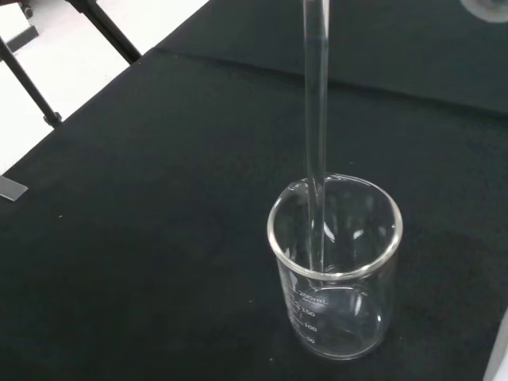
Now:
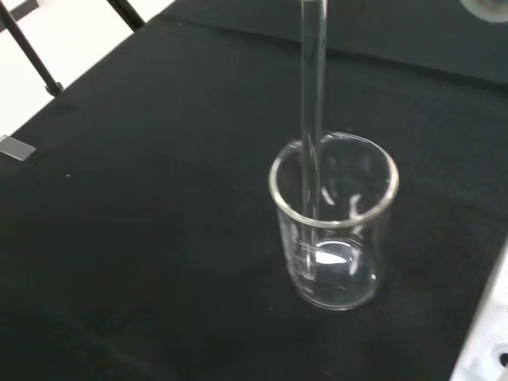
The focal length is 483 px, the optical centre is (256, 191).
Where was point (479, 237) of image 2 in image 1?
[489, 279]
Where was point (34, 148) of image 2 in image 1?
[26, 188]
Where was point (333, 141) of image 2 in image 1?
[334, 184]
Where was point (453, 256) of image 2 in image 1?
[463, 300]
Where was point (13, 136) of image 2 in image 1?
[5, 175]
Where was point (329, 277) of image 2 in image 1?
[331, 327]
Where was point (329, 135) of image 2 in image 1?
[330, 177]
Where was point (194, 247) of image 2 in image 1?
[190, 291]
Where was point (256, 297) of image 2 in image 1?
[256, 346]
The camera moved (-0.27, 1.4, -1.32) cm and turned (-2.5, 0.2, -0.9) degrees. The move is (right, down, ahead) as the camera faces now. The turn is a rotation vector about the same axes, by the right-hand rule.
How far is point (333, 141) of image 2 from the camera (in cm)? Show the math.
In image 1: (334, 184)
Lens distortion: small
Without the rotation = (334, 184) rotated by (2.5, -0.2, 0.9) degrees = (333, 164)
Disparity in y = 164 - 141 = 23 px
Pixels from centre = 164 - 191 = -27 px
Depth = (focal length * move down - pixels from centre * move ahead) / disparity = (483 * 1.4 - (-27) * (-1.32)) / 23 = (676.2 - 35.64) / 23 = 640.56 / 23 = 27.9 cm
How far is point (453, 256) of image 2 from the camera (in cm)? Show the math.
In image 1: (463, 300)
Lens distortion: small
Without the rotation = (463, 300) rotated by (2.5, -0.2, 0.9) degrees = (458, 281)
Disparity in y = 281 - 256 = 25 px
Pixels from centre = 281 - 191 = 90 px
Depth = (focal length * move down - pixels from centre * move ahead) / disparity = (483 * 1.4 - 90 * (-1.32)) / 25 = (676.2 - (-118.8)) / 25 = 795 / 25 = 31.8 cm
